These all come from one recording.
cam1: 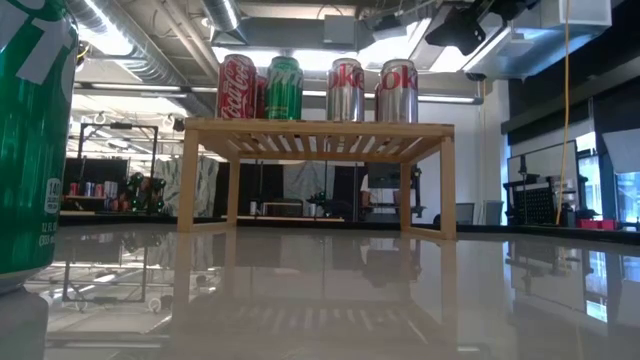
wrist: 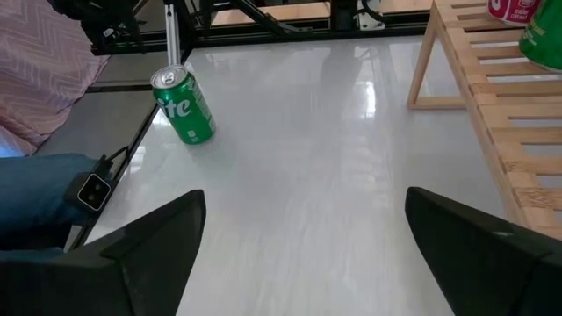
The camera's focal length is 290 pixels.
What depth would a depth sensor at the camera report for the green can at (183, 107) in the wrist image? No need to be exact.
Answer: 0.42 m.
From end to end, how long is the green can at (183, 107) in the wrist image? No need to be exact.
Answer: 0.13 m.
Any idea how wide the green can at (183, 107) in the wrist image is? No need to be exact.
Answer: 0.06 m.
